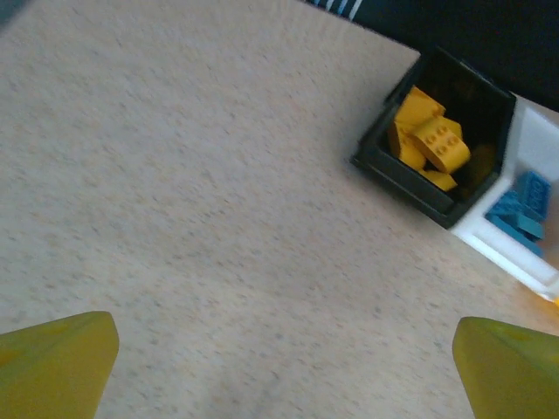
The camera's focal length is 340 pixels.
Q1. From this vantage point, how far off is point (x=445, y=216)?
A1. about 324 millimetres

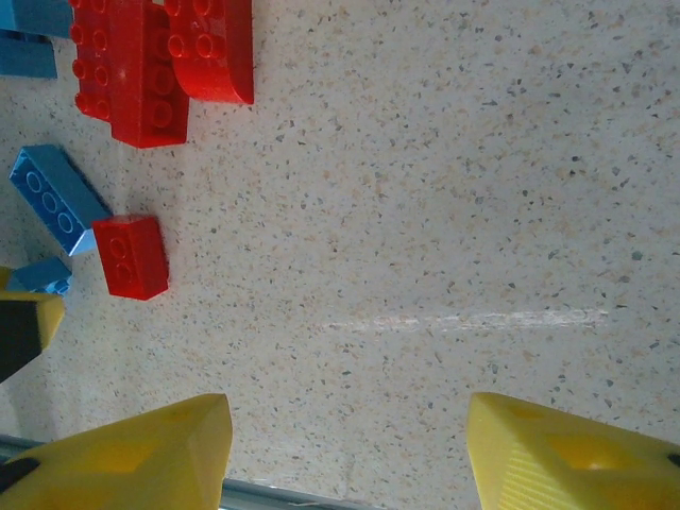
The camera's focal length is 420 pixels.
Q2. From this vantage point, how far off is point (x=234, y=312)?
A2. about 254 millimetres

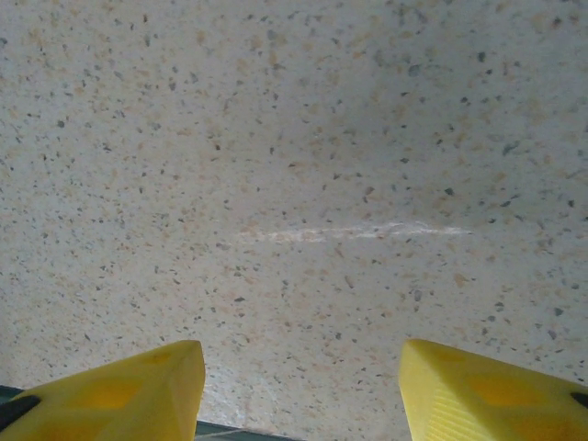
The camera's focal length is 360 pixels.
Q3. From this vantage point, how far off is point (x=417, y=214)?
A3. about 125 millimetres

